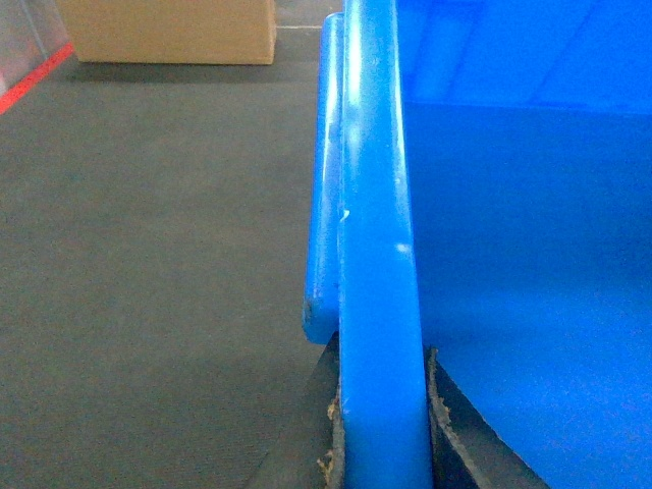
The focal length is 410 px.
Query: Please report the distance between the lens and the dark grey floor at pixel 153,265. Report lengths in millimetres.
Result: That's 461 mm.
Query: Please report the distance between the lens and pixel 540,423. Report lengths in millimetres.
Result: That's 214 mm.
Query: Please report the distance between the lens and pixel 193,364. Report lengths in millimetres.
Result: That's 372 mm.
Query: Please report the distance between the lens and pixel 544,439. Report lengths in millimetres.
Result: That's 210 mm.
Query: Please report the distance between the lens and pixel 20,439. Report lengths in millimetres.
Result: That's 322 mm.
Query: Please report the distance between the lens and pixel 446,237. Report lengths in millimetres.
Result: That's 267 mm.
